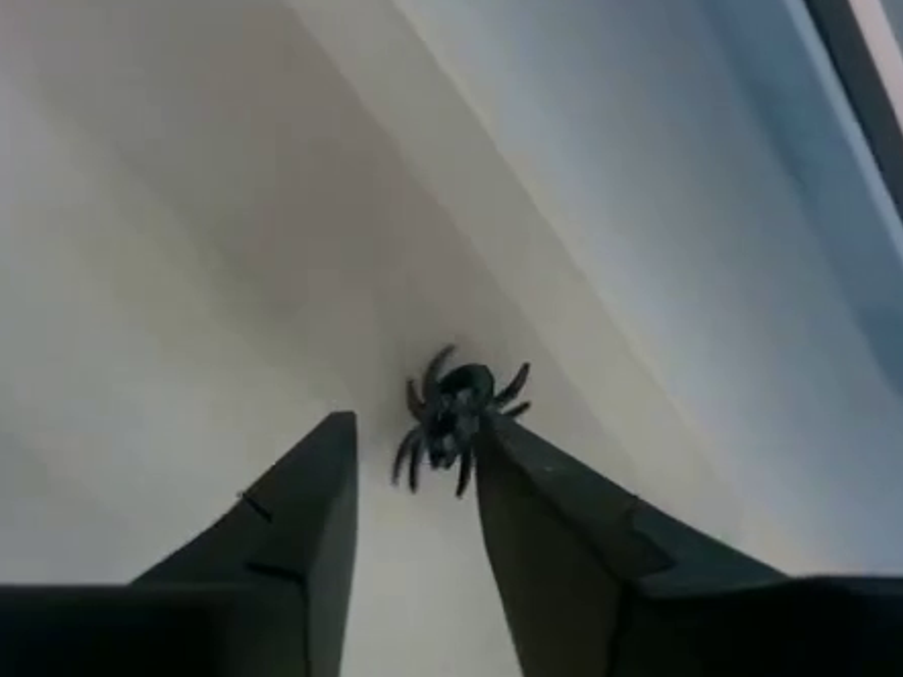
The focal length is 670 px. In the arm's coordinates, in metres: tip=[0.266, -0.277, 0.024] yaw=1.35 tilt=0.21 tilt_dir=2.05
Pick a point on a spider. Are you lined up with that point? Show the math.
Spider: at (461, 396)
Where the gripper would land: (401, 401)
Gap right in the picture ≈ 0.012 m
Gap up in the picture ≈ 0.001 m
Picture right, in the arm's axes = (cos(yaw), sin(yaw)) = (cos(1.35), sin(1.35)) = (0.219, 0.976)
Picture up, in the arm's axes = (-sin(yaw), cos(yaw)) = (-0.976, 0.219)
Move = gap right * picture right + gap up * picture up = 0.012 * (0.219, 0.976) + 0.001 * (-0.976, 0.219) = (0.002, 0.012) m
Target = tip + move = (0.266, -0.277) + (0.002, 0.012) = (0.268, -0.265) m
Distance to move = sqrt(0.002^2 + 0.012^2) = 0.012 m
Lined up (within 0.02 m)? 0.012 < 0.02, so yes
